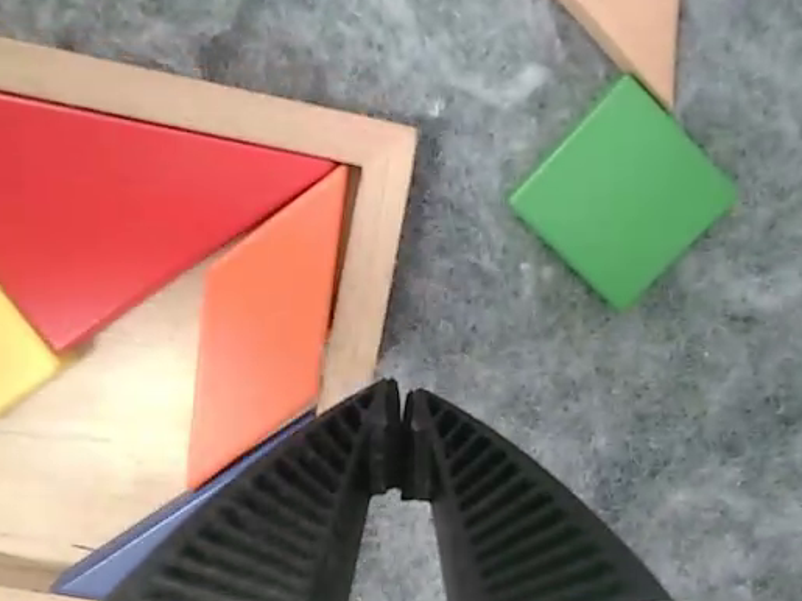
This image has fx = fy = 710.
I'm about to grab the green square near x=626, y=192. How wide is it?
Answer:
About 0.036 m
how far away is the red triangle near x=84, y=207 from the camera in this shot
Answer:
About 0.140 m
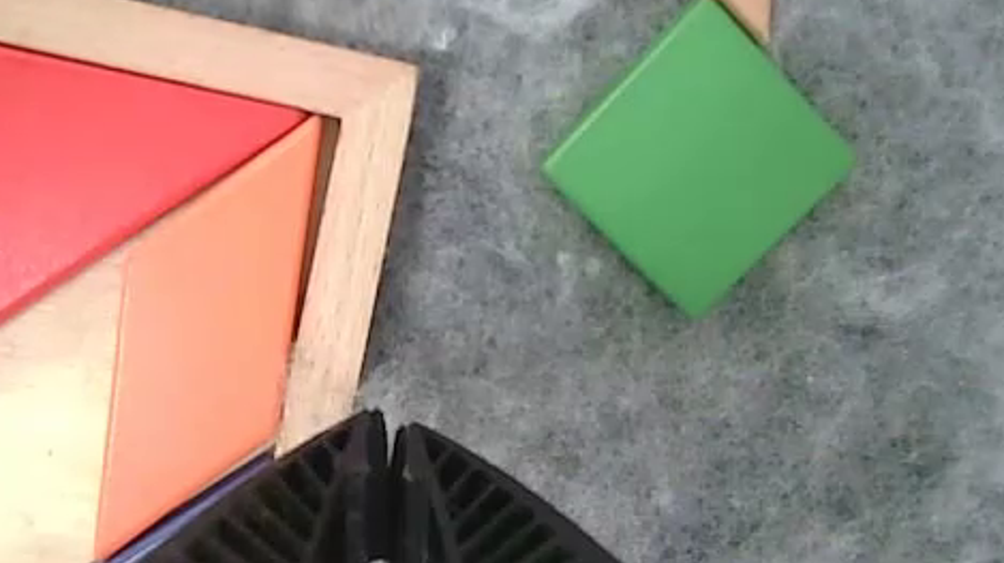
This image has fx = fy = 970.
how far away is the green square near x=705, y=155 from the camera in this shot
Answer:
About 0.149 m
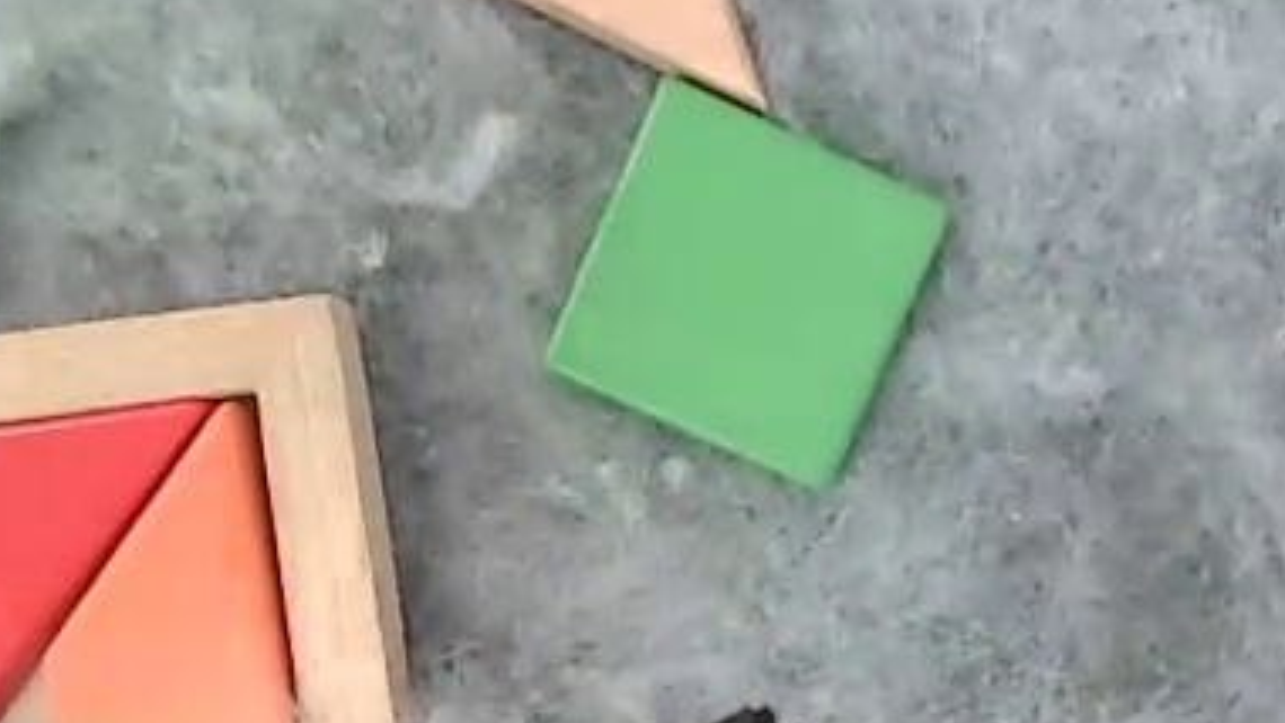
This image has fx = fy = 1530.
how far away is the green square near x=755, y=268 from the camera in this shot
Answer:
About 0.173 m
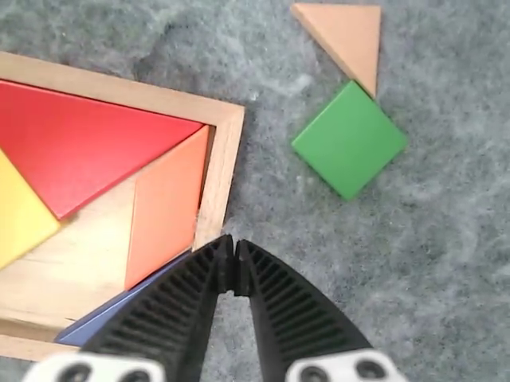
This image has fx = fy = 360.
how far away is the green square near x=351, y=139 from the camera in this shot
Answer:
About 0.149 m
